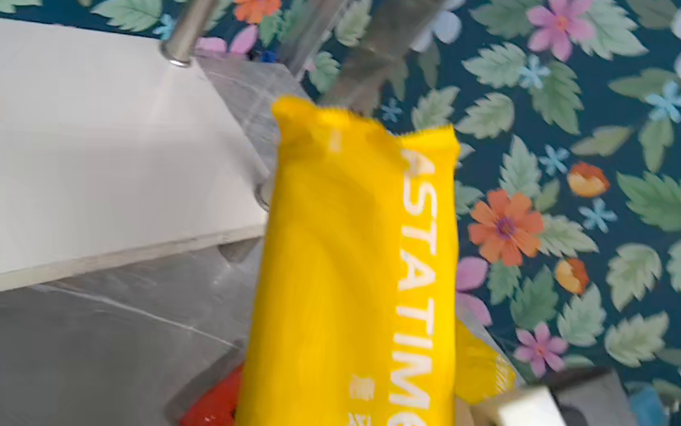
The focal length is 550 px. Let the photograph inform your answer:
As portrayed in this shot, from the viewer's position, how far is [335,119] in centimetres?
23.8

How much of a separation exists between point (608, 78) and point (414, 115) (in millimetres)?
227

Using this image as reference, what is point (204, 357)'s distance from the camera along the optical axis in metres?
0.386

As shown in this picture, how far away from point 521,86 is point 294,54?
0.317 metres

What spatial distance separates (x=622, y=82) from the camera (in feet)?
2.006

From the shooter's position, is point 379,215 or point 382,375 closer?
point 382,375

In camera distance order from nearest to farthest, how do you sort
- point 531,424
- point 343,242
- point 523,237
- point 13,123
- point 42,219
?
point 531,424
point 343,242
point 42,219
point 13,123
point 523,237

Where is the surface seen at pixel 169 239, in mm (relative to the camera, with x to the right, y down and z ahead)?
(-112, 17, 348)

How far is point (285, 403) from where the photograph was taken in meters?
0.195

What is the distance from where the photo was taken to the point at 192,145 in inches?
16.72

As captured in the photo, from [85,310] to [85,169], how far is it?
0.088 metres

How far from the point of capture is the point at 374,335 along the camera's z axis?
20.5 cm

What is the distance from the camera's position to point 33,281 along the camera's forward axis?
0.283 metres

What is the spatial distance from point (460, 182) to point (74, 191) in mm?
506

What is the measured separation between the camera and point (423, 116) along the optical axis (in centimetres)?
74.2

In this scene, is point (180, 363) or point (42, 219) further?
point (180, 363)

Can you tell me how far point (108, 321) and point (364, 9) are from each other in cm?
55.8

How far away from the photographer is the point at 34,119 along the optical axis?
1.119 ft

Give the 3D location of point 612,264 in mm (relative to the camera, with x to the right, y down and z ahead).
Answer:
(298, 57, 640)

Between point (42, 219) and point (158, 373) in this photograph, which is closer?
point (42, 219)

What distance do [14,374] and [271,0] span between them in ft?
1.825

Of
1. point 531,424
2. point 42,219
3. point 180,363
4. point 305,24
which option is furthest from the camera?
point 305,24

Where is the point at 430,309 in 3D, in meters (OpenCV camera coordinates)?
(0.033, 0.035, 0.212)
